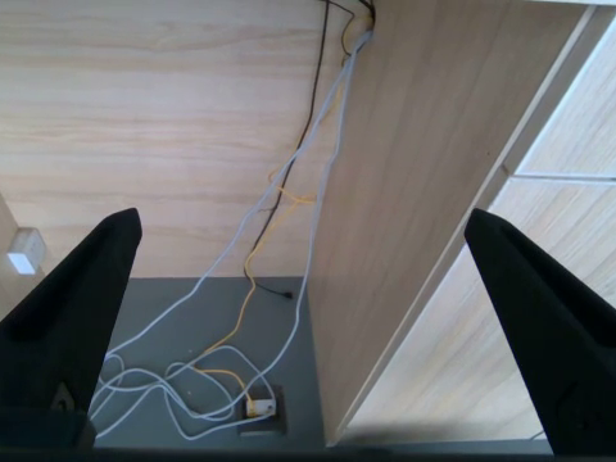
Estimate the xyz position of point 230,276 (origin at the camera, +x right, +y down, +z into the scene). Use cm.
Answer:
(-21.1, 12.6, 115.6)

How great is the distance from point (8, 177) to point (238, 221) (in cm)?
49.4

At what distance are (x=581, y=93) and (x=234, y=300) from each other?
3.064 feet

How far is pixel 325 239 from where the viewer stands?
0.960 meters

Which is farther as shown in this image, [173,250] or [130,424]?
[173,250]

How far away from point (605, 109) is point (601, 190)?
8.0 centimetres

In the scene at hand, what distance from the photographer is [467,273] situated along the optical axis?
44.8cm

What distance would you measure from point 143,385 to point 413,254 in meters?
0.736

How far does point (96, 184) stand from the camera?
2.946ft

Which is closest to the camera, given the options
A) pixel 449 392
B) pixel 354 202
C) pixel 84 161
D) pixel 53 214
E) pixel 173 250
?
pixel 449 392

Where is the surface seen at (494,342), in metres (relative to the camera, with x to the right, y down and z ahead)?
(0.229, 0.138, 0.548)

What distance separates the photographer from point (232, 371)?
0.998 meters

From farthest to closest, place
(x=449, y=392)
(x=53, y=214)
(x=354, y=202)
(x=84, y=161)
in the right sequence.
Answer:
(x=53, y=214), (x=84, y=161), (x=354, y=202), (x=449, y=392)

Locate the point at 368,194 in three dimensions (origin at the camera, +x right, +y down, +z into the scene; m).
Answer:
(0.095, -0.056, 0.690)

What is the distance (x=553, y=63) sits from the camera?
30.9 centimetres

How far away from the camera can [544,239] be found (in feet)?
1.290

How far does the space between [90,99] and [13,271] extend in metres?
0.448

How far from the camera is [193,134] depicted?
0.834 metres

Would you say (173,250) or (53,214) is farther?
(173,250)

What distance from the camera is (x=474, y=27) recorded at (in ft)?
1.372

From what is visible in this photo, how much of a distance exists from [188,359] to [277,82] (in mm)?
657

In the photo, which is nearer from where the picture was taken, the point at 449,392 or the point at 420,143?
the point at 420,143

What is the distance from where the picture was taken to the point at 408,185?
1.799 ft
